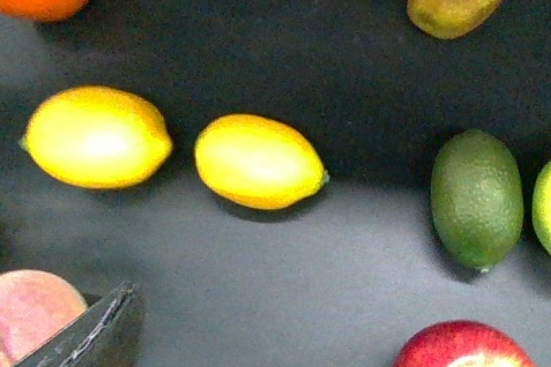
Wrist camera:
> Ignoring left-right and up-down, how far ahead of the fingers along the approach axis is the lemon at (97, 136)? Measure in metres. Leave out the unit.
0.214
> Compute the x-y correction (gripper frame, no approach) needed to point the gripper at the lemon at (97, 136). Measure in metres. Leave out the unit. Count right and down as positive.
[-0.145, 0.066]
